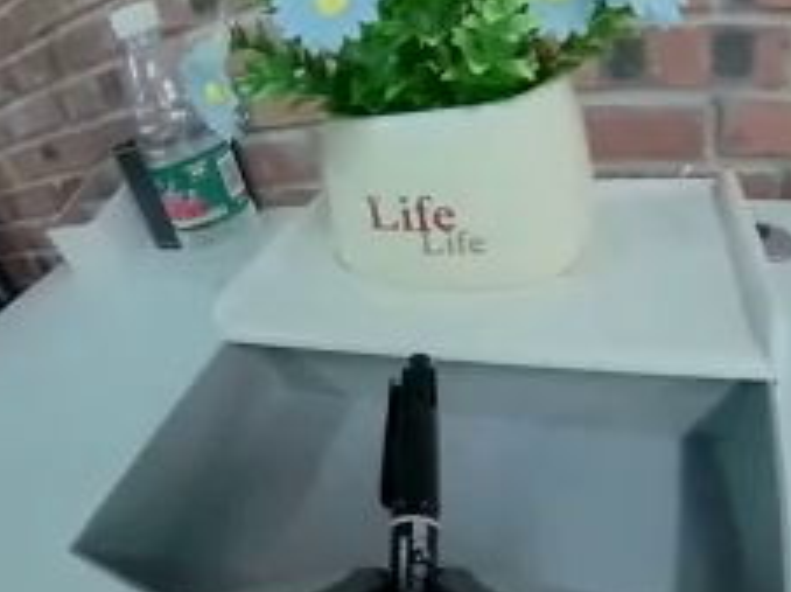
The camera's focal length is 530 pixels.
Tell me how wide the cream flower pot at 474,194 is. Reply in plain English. From the image, the width of the cream flower pot at 474,194 is estimated at 71 mm.
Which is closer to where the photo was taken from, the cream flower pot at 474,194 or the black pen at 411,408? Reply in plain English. Measured from the camera, the closer of the cream flower pot at 474,194 and the black pen at 411,408 is the black pen.
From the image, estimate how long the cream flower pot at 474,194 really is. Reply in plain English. At its longest, the cream flower pot at 474,194 measures roughly 117 mm.
